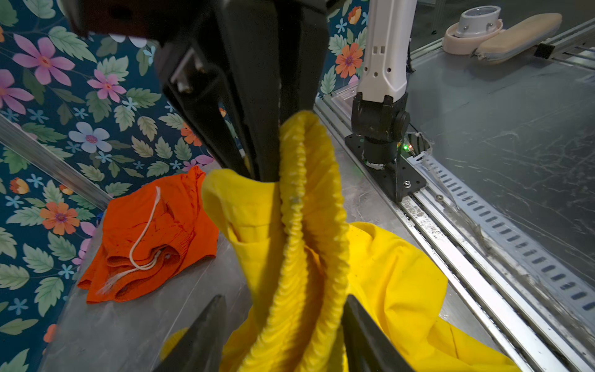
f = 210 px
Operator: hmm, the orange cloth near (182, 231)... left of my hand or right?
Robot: left
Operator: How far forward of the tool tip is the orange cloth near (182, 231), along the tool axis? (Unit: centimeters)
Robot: 29.6 cm
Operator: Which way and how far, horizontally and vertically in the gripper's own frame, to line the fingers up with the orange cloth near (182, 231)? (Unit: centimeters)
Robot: 21.2 cm left, then 18.6 cm down
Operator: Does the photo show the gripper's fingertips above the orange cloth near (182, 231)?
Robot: no
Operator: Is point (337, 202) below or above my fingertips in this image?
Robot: above
